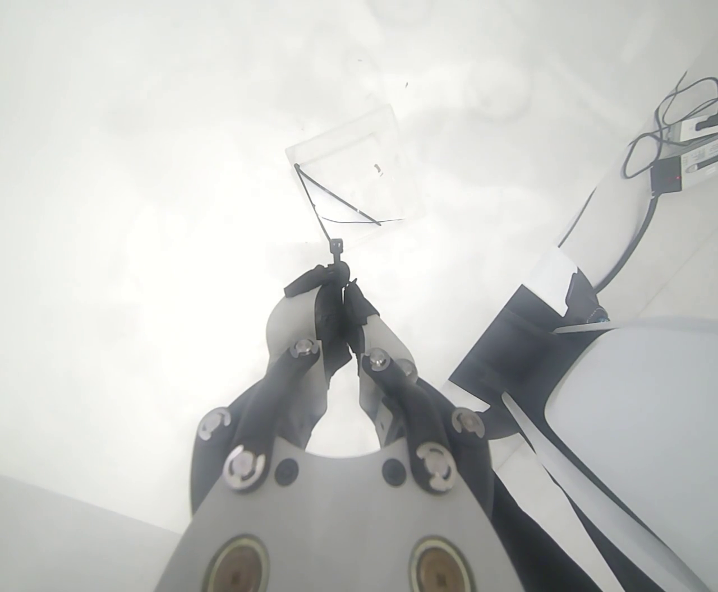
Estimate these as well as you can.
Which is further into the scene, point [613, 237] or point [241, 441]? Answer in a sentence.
Comparing point [241, 441] and point [613, 237], the more distant object is point [613, 237].
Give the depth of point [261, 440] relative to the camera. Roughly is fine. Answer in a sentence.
Point [261, 440] appears at a camera distance of 6cm.
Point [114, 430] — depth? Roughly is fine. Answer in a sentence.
Point [114, 430] is at a depth of 27cm.
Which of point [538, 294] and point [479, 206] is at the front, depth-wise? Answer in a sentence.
In this photo, of point [538, 294] and point [479, 206], the one closer to the camera is point [479, 206].
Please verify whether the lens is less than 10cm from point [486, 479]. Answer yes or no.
Yes.
